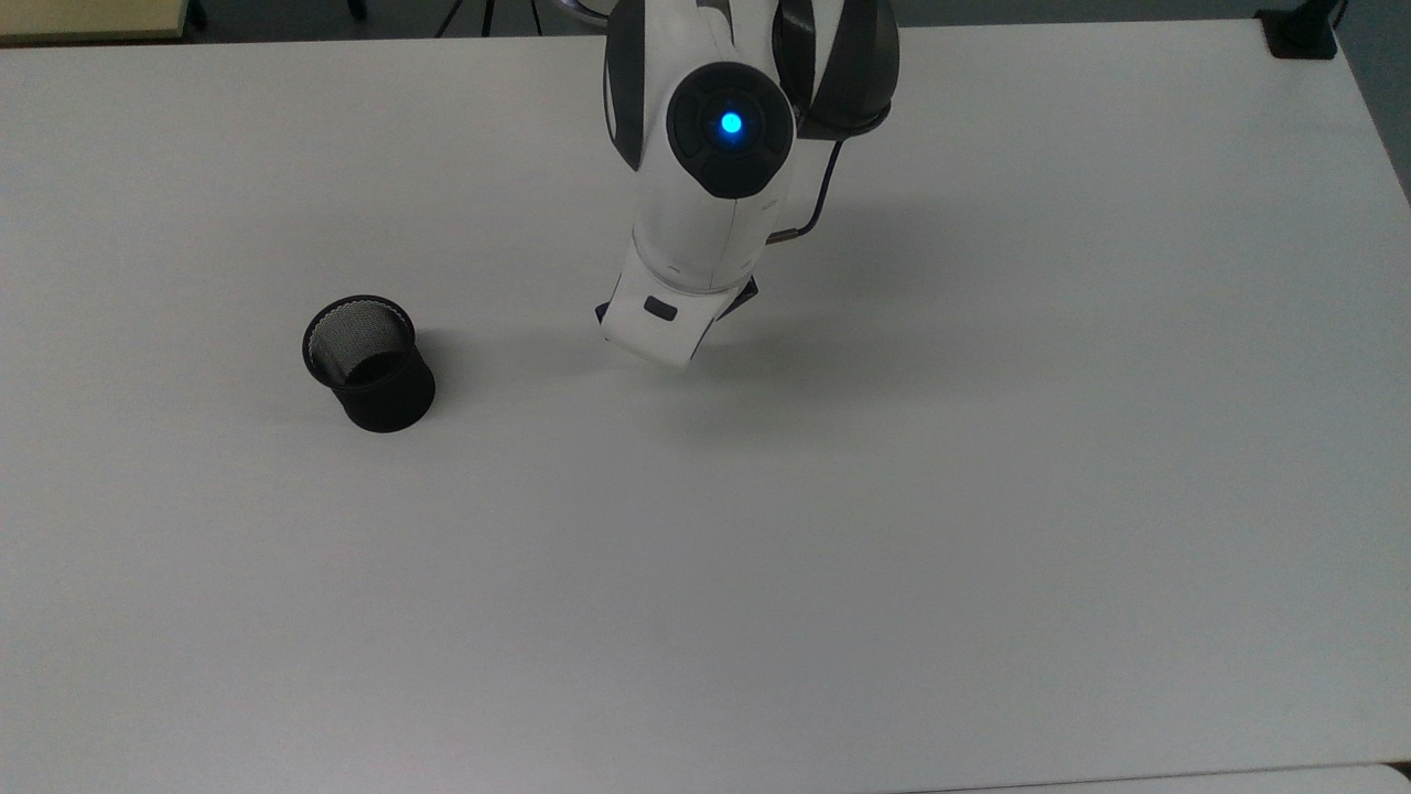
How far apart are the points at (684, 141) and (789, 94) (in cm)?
10.5
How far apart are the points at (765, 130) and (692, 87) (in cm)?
4.4
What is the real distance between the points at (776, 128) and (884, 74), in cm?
10.8
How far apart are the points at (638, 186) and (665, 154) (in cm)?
5.7
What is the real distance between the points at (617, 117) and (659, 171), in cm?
6.9
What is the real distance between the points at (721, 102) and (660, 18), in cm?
8.2
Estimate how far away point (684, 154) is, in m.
0.509
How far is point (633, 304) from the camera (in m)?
0.636
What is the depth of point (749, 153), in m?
0.513
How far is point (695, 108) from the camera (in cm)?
51.0
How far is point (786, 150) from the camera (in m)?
0.521
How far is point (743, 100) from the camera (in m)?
0.514
